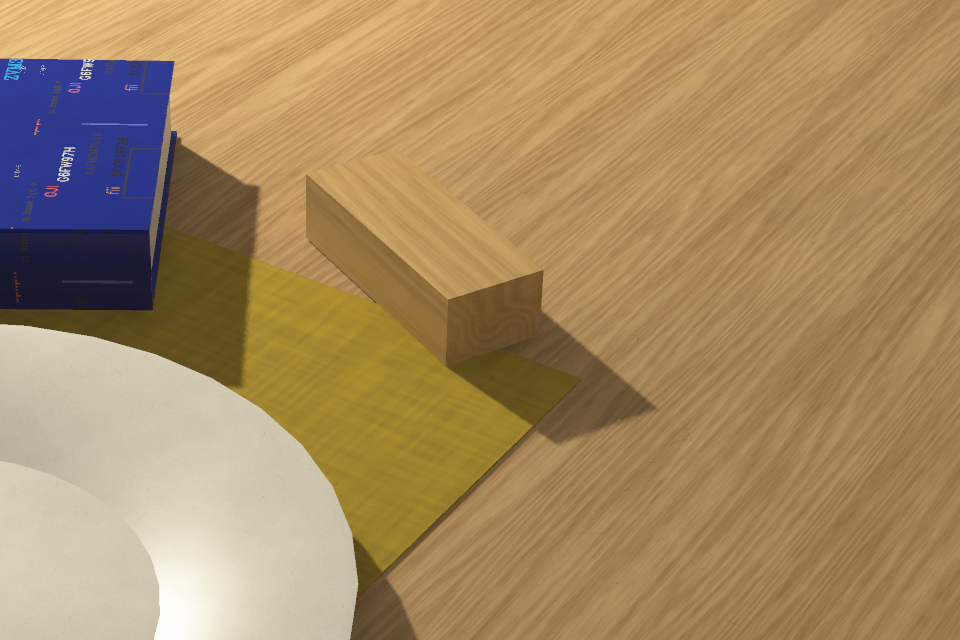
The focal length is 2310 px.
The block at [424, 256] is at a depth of 72 cm.
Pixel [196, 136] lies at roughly 83 cm from the camera.
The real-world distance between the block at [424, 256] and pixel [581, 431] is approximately 8 cm.
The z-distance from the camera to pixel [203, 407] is 67 cm.
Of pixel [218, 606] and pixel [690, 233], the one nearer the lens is pixel [218, 606].
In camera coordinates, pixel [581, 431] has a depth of 69 cm.
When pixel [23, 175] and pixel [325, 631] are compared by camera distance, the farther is pixel [23, 175].
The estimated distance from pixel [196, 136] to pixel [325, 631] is 29 cm.
